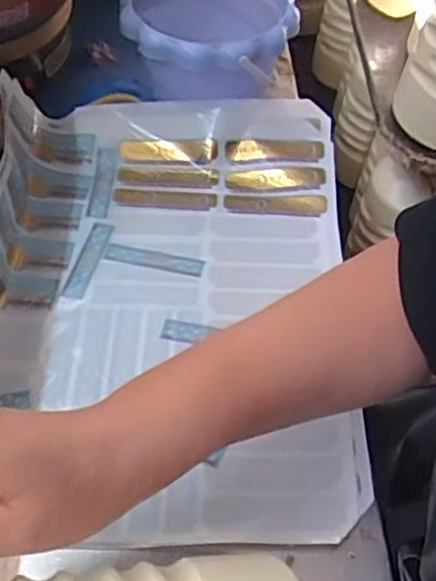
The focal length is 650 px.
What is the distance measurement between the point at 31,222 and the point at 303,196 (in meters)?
0.243

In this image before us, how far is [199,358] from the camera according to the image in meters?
0.342

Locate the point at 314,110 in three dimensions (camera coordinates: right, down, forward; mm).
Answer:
(90, -167, 613)

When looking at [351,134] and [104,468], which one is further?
[351,134]

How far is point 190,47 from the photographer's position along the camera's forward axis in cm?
55.9

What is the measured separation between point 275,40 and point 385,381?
13.57 inches

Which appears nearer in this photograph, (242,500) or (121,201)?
(242,500)

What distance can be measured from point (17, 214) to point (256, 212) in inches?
8.18

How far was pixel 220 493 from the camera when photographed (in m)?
0.434

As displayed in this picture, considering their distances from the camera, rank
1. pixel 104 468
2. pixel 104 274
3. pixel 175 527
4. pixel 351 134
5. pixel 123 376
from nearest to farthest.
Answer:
pixel 104 468, pixel 175 527, pixel 123 376, pixel 104 274, pixel 351 134

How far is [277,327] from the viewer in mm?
364

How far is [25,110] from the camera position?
0.628 metres

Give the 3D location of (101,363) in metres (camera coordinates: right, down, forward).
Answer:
(-0.088, 0.056, 0.498)

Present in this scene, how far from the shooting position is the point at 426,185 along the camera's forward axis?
2.283 ft

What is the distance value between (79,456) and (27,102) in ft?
1.464

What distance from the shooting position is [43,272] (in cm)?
55.0

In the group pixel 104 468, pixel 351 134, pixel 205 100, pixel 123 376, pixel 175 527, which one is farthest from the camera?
pixel 351 134

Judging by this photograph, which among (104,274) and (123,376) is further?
(104,274)

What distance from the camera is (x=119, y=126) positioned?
0.625 metres

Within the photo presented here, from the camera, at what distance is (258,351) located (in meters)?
0.347

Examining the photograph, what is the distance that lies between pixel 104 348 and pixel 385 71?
1.407 ft

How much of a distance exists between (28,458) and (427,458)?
26.8 centimetres

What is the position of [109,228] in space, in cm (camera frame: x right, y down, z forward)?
(-9.5, -5.3, 58.3)
